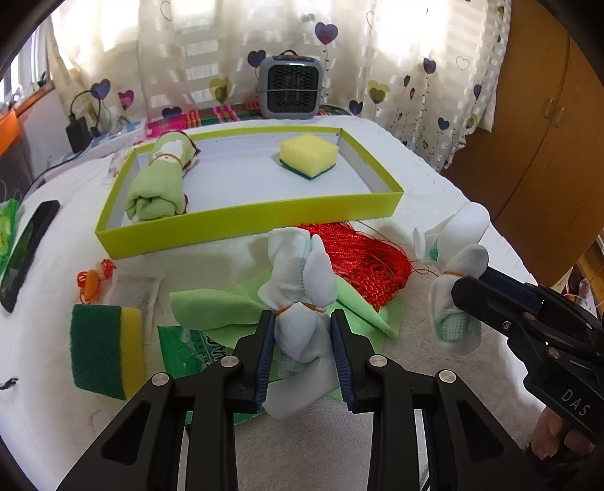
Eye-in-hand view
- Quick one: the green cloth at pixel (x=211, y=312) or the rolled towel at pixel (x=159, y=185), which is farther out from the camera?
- The rolled towel is farther.
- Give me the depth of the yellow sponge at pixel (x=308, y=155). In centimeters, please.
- Looks like 22.7 cm.
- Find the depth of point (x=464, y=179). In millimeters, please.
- Roughly 780 mm from the viewpoint.
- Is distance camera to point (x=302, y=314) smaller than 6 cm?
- No.
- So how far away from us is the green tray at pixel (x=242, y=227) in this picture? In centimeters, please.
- It's 17.8 cm away.
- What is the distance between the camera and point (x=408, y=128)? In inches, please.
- It's about 28.4 in away.
